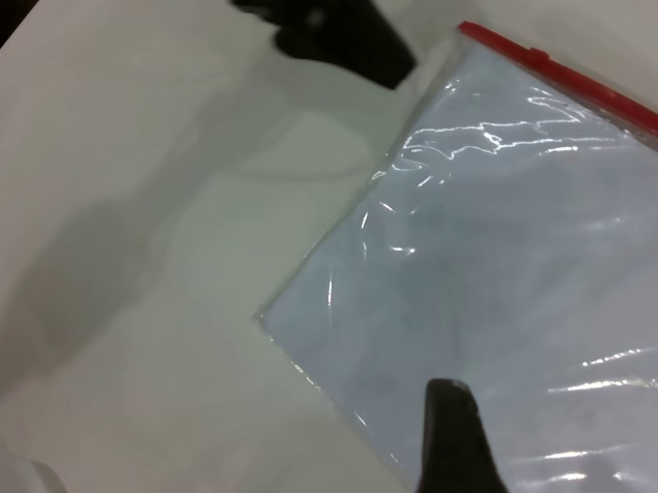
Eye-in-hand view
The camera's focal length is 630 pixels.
- further back: the point at <67, 435> or the point at <577, 46>: The point at <67, 435>.
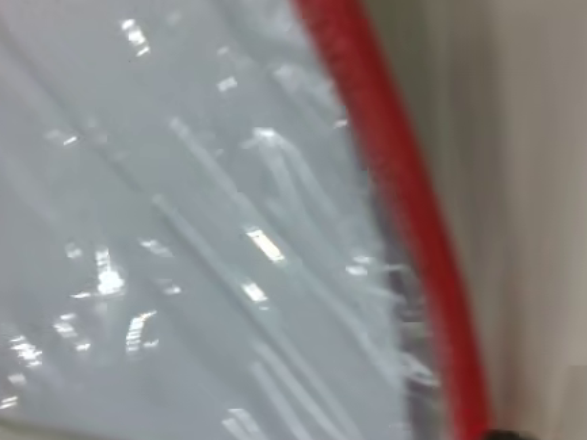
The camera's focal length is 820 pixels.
- further back: the point at <282, 425> or the point at <439, 236>: The point at <282, 425>.
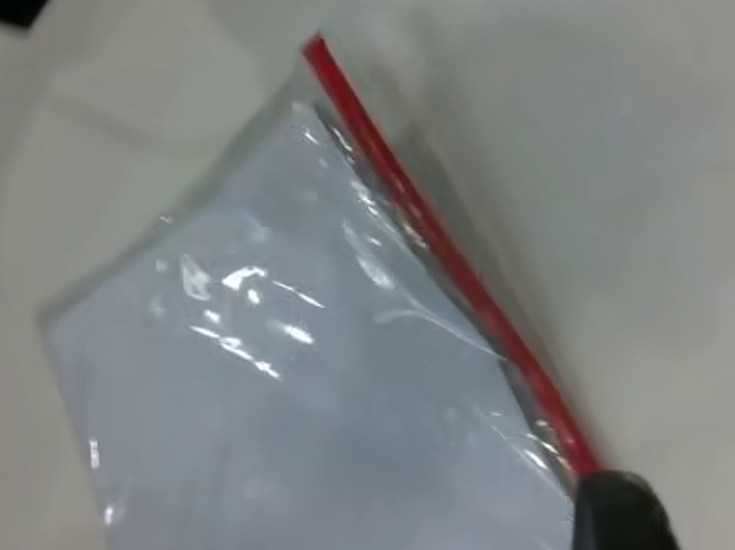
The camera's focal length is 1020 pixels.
- further back: the point at <645, 275> or the point at <280, 449>: The point at <280, 449>.
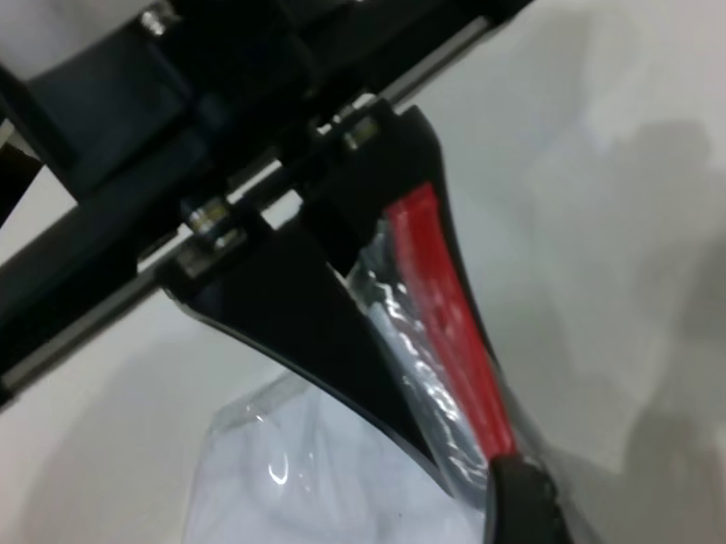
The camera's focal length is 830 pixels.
- further back: the point at <10, 219> or the point at <434, 60>: The point at <10, 219>.
